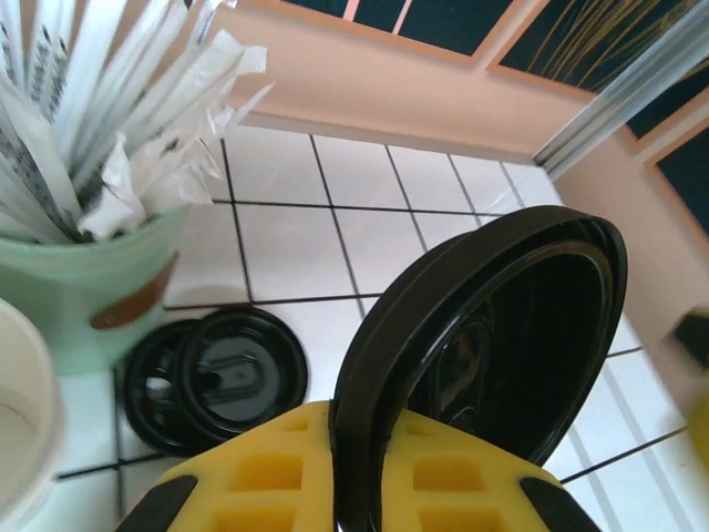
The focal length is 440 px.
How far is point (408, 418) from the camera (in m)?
0.084
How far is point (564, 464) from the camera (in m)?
0.412
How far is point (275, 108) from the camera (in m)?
0.469
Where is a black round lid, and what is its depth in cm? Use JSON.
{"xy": [239, 374], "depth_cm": 29.5}
